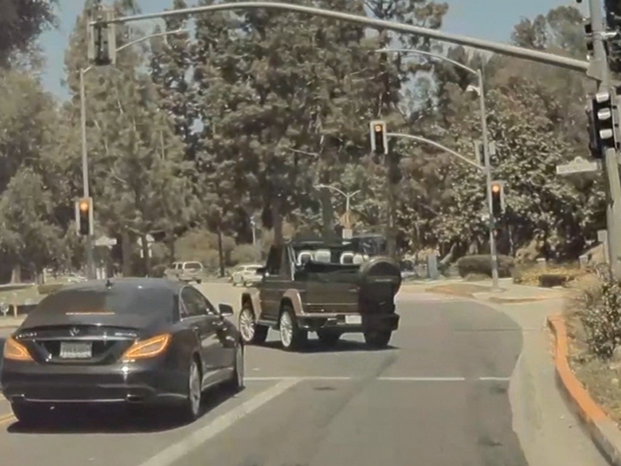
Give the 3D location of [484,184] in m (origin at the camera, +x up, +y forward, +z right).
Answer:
(2.67, 67.19, 9.57)

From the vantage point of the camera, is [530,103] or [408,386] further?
[530,103]

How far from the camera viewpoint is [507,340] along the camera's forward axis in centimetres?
2434

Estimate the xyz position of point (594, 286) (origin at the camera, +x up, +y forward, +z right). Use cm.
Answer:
(-81, 1847, 429)

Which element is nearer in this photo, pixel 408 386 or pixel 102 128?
pixel 408 386

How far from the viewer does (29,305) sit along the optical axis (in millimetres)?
38312

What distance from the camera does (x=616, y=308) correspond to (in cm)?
1552

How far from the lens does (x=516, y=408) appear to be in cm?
1368

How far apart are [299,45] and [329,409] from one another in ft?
208

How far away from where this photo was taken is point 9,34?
78.1ft

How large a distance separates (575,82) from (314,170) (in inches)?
665

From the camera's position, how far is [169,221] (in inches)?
2857

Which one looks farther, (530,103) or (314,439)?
(530,103)

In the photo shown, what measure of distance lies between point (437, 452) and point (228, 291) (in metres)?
51.7

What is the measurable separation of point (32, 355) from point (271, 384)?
5.12 metres

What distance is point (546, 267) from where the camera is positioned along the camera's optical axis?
195 ft

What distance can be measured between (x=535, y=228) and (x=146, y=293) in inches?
2297

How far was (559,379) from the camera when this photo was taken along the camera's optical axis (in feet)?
48.8

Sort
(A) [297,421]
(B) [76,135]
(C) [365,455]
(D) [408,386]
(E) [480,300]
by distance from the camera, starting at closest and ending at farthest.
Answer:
(C) [365,455] → (A) [297,421] → (D) [408,386] → (E) [480,300] → (B) [76,135]

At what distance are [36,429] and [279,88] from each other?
6414 cm

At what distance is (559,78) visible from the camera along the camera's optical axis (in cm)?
7469

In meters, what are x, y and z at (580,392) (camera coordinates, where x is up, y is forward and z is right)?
(-1.67, 12.81, 2.83)

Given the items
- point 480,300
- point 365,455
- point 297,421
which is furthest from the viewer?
point 480,300
